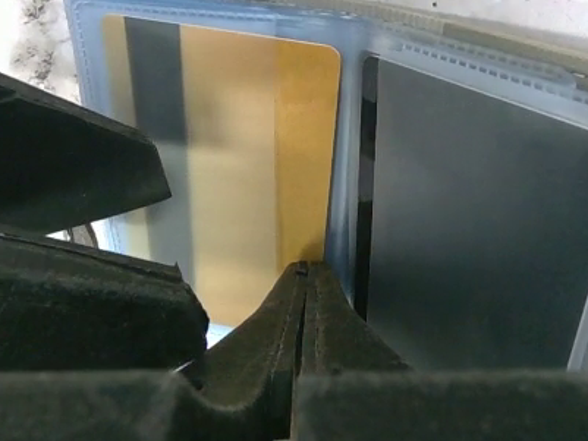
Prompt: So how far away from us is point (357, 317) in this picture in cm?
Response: 10.4 cm

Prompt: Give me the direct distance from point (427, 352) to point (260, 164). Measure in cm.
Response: 5.8 cm

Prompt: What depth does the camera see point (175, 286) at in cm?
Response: 8.5 cm

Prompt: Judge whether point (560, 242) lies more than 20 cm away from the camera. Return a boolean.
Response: false

